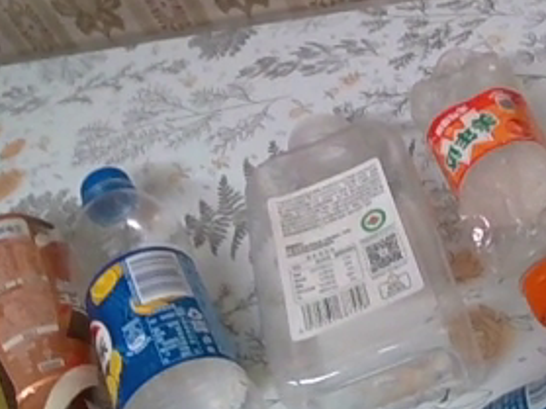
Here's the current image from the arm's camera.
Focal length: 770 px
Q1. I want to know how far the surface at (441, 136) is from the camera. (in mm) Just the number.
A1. 368

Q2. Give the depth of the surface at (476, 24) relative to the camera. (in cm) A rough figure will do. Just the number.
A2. 49

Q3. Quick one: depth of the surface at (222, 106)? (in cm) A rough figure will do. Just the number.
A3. 54

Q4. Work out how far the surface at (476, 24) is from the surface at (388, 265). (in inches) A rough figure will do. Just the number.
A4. 9

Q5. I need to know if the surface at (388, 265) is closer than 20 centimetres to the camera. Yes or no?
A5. no

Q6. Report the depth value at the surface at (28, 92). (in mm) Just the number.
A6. 650

